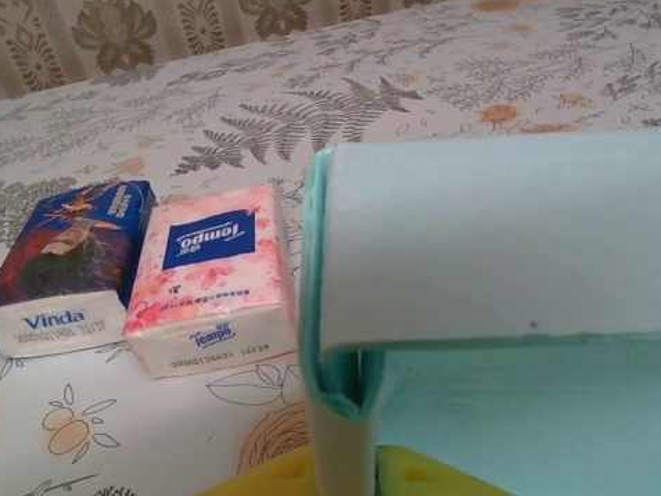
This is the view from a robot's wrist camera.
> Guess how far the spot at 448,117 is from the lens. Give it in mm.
311 mm
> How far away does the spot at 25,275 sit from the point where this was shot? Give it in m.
0.194 m
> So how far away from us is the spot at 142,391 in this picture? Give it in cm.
18.1 cm
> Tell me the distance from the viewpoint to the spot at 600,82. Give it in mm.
323 mm
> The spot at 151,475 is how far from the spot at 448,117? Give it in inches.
9.5 in
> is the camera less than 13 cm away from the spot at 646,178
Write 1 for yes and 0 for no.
1
